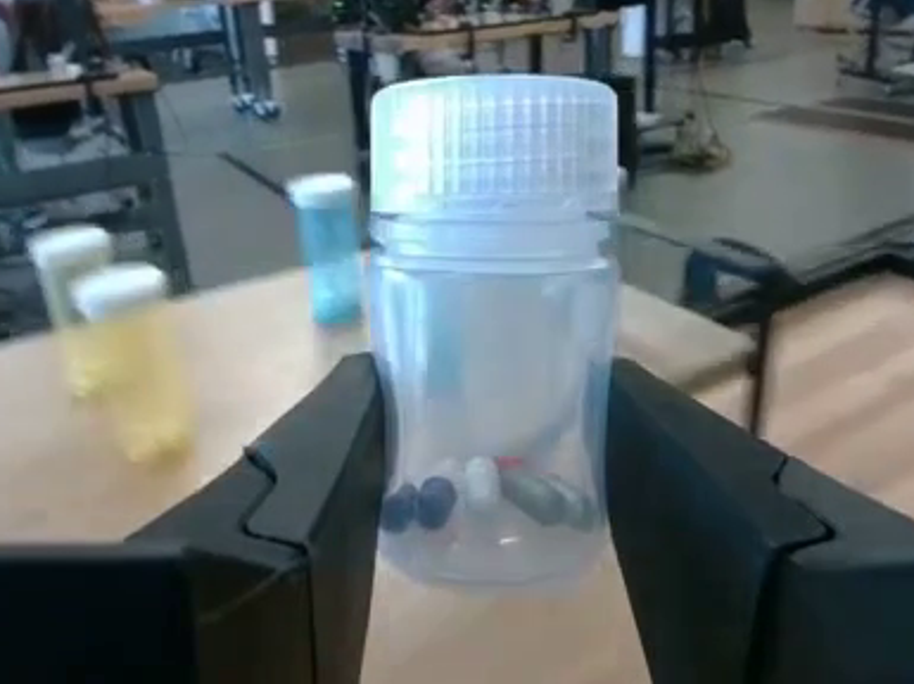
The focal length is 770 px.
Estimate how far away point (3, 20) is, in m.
3.072
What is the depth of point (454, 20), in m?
3.539
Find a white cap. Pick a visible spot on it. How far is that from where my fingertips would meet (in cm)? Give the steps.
Where the fingertips would meet: at (503, 397), depth ≈ 11.0 cm
White cap: at (487, 141), depth ≈ 9.2 cm
Forward = object depth - fingertip depth = 9.2 - 11.0 = -1.8 cm
Right of the fingertips ≈ -0.3 cm
Down from the fingertips ≈ -3.4 cm
Straight-line distance = √(forward² + right² + down²) = √((-1.8)² + (-0.3)² + (-3.4)²) = 3.9 cm
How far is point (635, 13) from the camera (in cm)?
434.0
